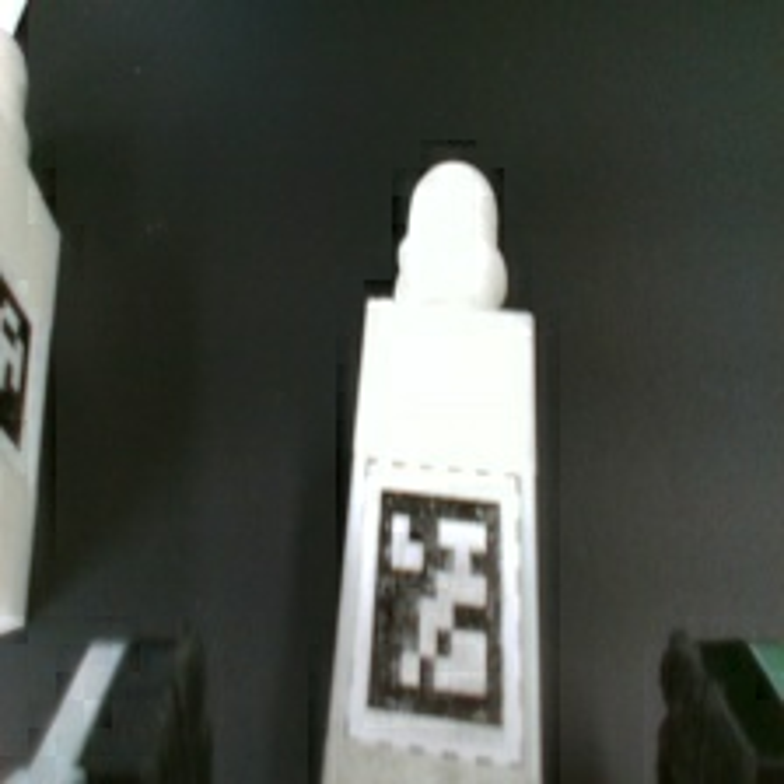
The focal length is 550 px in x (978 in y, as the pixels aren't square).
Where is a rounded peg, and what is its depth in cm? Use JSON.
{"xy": [449, 229], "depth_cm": 11.5}
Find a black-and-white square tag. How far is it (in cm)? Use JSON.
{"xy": [439, 603], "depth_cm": 8.5}
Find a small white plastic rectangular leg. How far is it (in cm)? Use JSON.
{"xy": [439, 491], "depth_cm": 9.0}
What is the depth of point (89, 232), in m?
0.15
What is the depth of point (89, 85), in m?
0.17
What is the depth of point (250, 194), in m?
0.15
